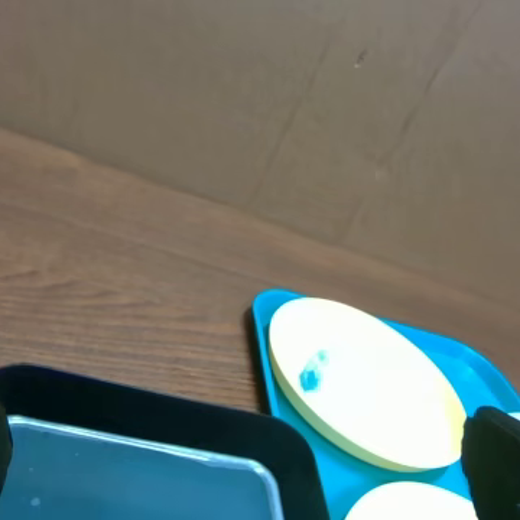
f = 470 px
Do I correct left or right to get aligned with the turquoise tray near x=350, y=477? Reply in plain English. Answer: The turquoise tray? right.
By how much should the gripper move forward to bring its tips level with the turquoise tray? A rough figure will do. Reply in plain English. Answer: 153 mm along the approach axis.
